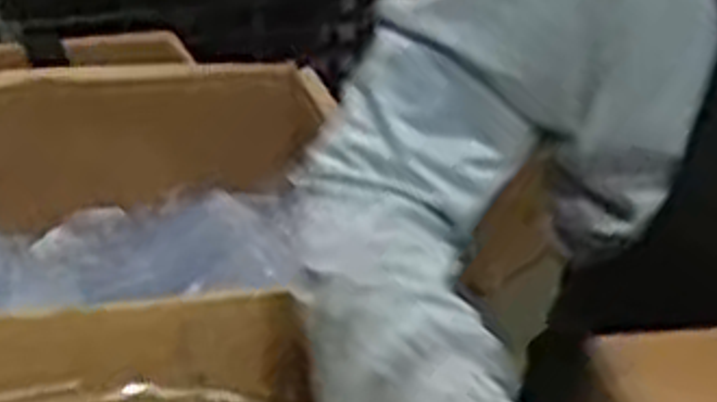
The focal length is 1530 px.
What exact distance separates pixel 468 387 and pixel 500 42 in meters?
0.18

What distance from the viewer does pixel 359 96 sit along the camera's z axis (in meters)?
0.84

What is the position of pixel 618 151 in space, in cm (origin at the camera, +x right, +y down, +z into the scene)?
(13.4, -2.6, 81.0)

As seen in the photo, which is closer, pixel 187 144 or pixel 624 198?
pixel 624 198

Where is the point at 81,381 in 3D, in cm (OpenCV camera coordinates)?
(-16.2, 10.6, 88.3)

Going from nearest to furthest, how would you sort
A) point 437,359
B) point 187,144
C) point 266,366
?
point 437,359, point 266,366, point 187,144

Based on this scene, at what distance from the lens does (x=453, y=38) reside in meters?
0.79

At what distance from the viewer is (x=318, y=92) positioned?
1212 millimetres

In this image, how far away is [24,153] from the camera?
1.25 meters

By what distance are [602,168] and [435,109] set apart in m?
0.09

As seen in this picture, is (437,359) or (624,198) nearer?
(437,359)

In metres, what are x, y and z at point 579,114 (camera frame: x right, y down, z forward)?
(0.114, -0.045, 0.808)

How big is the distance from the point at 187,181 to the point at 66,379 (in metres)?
0.38

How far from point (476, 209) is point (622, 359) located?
114 mm

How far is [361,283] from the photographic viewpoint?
0.77 meters

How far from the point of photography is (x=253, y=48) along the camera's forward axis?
1.94 metres

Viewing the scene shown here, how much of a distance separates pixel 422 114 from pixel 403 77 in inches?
0.90

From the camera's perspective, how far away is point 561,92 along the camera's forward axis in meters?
0.80

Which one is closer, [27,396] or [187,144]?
[27,396]

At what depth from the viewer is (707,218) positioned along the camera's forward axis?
2.805 ft

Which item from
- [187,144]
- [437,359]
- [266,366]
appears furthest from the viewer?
[187,144]

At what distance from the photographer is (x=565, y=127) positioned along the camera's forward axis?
0.81 metres

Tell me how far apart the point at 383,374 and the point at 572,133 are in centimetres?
17.7
